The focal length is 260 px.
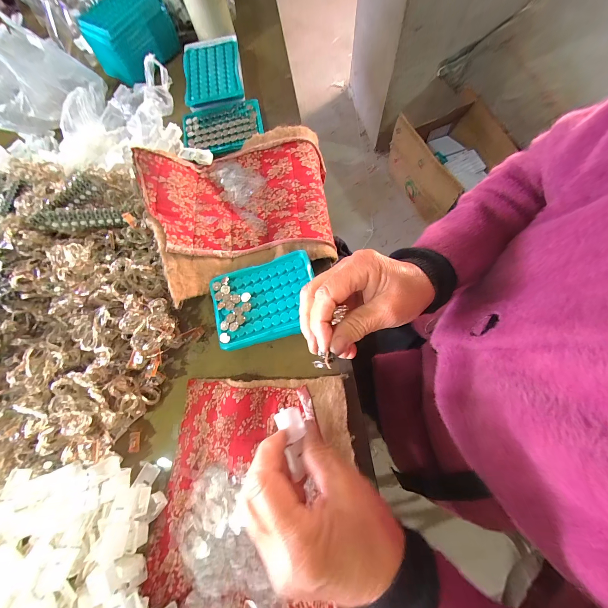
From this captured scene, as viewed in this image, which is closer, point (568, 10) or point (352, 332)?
point (352, 332)

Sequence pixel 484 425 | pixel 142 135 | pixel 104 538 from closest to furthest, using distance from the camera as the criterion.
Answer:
pixel 484 425, pixel 104 538, pixel 142 135

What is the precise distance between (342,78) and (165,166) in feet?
4.757

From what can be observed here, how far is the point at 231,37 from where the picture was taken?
461 mm

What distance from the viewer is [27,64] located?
368mm

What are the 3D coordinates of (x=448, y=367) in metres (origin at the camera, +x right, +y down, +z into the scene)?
(0.155, 0.068, 0.278)

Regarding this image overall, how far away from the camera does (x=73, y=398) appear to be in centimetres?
28.9

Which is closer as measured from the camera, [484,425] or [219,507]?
[484,425]

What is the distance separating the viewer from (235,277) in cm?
33.6

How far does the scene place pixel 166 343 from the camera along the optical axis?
32.6cm

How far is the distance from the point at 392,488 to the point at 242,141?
105.3 cm

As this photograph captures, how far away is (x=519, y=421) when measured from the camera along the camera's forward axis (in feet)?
0.584

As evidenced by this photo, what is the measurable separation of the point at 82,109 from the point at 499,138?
4.028ft

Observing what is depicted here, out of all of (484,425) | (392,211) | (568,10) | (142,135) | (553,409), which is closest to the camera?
(553,409)

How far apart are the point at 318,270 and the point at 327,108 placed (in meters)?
1.351

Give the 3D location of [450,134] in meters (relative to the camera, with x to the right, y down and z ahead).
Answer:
(0.606, -0.702, 1.079)

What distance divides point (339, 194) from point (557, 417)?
120.3 cm

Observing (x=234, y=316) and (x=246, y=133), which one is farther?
(x=246, y=133)

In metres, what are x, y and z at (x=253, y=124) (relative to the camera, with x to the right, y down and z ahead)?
(-0.082, -0.295, 0.426)

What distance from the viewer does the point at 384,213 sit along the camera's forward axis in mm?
1141

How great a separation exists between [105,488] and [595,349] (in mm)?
443

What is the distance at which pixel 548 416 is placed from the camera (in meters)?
0.169

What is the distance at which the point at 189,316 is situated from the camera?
1.170ft
